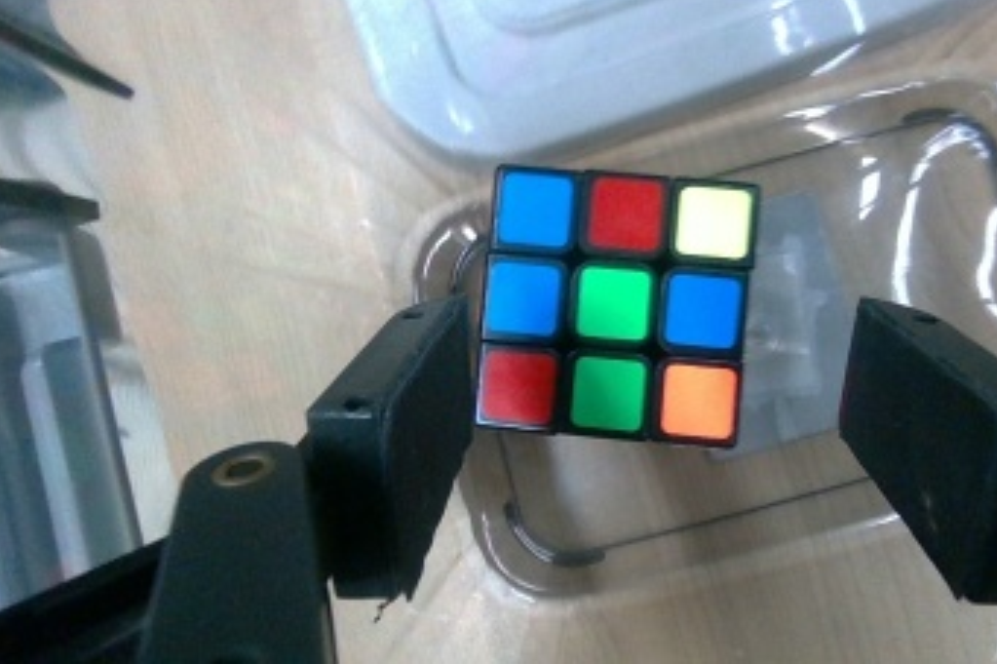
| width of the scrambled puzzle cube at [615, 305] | 2.0in |
